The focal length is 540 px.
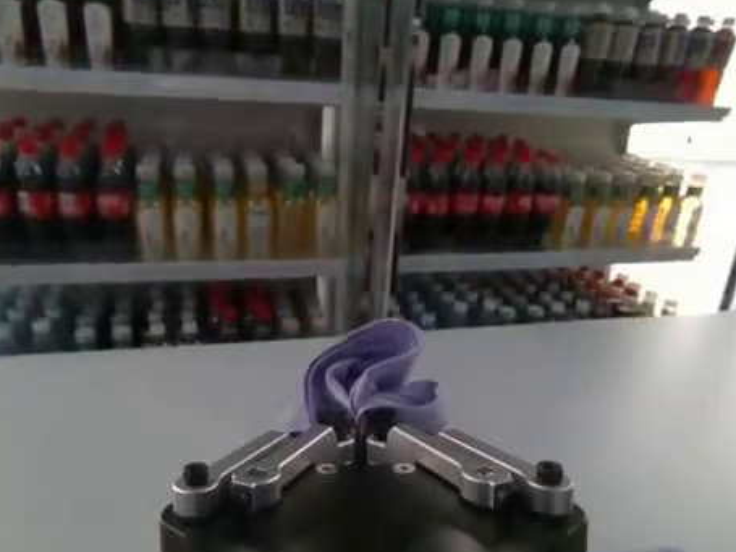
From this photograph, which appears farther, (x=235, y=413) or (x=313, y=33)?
(x=313, y=33)

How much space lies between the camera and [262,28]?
103.1 centimetres

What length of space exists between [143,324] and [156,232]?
254 millimetres

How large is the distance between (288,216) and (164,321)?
367mm

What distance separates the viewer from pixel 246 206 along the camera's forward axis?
108.9 centimetres

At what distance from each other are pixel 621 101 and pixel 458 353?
3.184 ft

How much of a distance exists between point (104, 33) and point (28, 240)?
1.358ft

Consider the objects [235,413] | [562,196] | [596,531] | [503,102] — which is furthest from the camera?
[562,196]

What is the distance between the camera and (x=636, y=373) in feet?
2.093

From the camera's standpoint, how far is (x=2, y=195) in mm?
928

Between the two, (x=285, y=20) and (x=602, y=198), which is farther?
(x=602, y=198)

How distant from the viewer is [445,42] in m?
1.150

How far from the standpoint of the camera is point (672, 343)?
727 millimetres

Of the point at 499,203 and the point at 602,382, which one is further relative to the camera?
the point at 499,203

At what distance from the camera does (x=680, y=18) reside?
4.336 ft

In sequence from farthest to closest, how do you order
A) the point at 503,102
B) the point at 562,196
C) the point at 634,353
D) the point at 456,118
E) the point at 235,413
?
the point at 456,118 → the point at 562,196 → the point at 503,102 → the point at 634,353 → the point at 235,413

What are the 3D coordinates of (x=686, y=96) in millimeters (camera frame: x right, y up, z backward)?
(777, 439, -1381)

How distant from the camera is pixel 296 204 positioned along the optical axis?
3.696 ft

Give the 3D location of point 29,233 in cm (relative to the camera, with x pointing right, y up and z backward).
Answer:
(-64.9, 8.1, -96.9)

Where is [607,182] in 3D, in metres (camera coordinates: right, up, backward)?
(0.573, 0.225, -1.340)

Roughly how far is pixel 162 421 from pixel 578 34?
122.8 cm

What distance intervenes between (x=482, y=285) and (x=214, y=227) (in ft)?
2.537

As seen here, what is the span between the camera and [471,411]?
1.724ft
